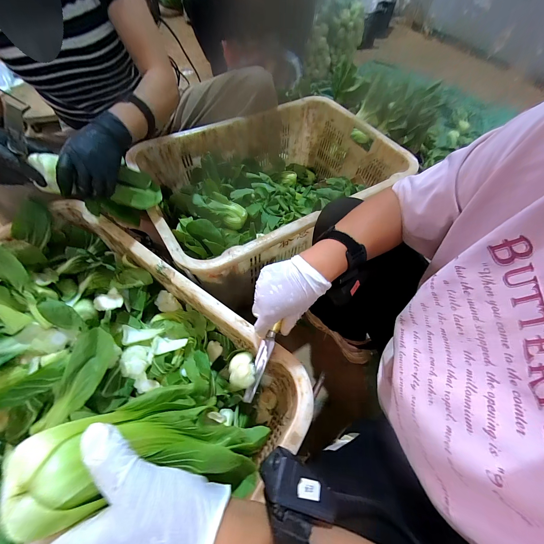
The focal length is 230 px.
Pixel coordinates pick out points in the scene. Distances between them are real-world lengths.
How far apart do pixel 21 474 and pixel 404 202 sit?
444 millimetres

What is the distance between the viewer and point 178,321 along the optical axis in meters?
0.496

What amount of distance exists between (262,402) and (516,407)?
494mm

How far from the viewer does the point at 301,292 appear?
0.928 feet

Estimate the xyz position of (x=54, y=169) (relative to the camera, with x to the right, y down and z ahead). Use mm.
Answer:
(-325, -153, 344)

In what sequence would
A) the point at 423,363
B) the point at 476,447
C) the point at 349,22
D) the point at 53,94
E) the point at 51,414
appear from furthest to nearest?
the point at 349,22 → the point at 53,94 → the point at 51,414 → the point at 423,363 → the point at 476,447

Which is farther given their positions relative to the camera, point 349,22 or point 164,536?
point 349,22

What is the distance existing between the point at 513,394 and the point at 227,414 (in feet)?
1.495

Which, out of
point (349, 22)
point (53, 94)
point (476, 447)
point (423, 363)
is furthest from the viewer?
point (349, 22)

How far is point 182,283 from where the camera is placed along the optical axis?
1.354 feet

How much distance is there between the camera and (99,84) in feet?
1.679

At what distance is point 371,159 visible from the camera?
0.730 m

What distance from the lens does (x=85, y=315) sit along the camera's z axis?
17.35 inches

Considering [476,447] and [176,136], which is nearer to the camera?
[476,447]

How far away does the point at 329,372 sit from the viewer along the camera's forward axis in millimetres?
674

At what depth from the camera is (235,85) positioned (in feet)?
2.264

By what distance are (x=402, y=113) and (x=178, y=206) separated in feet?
3.026

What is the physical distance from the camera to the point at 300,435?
30.5cm

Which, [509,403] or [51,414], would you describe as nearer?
[509,403]

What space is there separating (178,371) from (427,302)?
1.468ft

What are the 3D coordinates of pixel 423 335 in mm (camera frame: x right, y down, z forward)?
(170, 71, 258)

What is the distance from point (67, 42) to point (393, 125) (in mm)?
1030

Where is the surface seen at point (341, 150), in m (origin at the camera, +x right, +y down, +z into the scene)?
(0.254, -0.445, 0.848)
